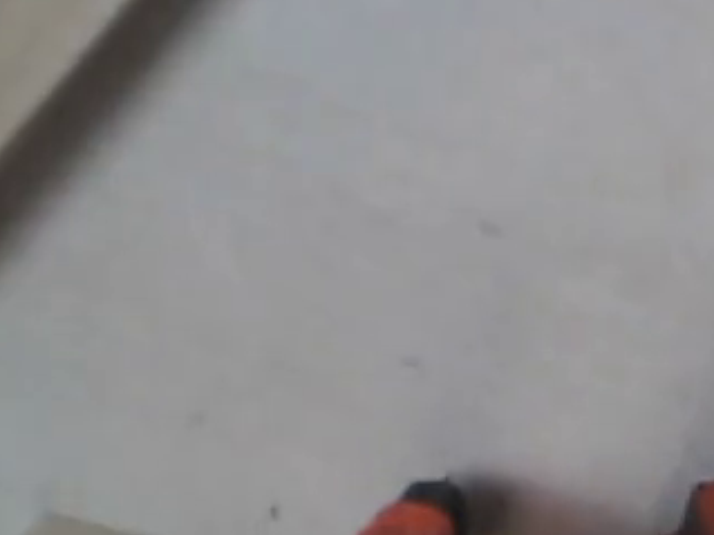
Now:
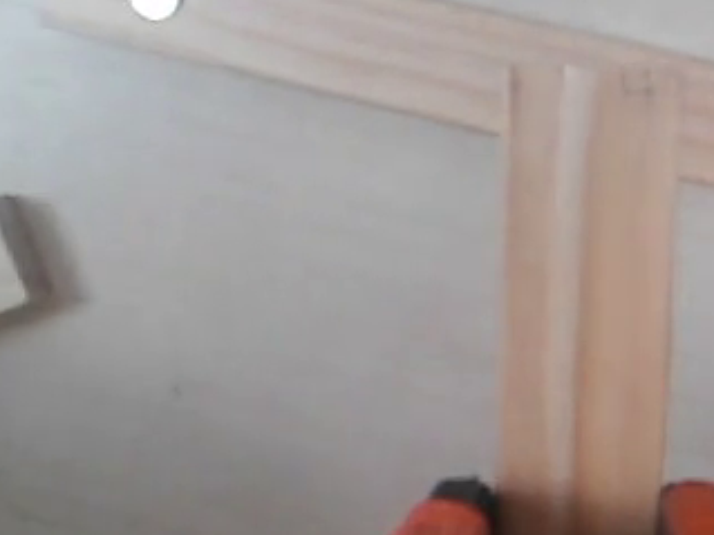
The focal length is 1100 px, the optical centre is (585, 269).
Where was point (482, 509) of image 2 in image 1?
on the gripper
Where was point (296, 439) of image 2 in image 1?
out of view
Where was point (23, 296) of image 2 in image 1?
out of view
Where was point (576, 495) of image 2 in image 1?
moved
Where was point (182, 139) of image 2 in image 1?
out of view
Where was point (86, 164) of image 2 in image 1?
out of view
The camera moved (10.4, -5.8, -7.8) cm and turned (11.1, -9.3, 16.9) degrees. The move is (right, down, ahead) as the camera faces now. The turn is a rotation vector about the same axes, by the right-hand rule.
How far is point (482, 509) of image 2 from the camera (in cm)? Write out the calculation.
Match in image 1: it moves with the camera, so can't triangulate
Depth by eye ≈ 10.6 cm
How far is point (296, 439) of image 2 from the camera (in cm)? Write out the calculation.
Match in image 1: out of view, so can't triangulate
Depth by eye ≈ 18.3 cm
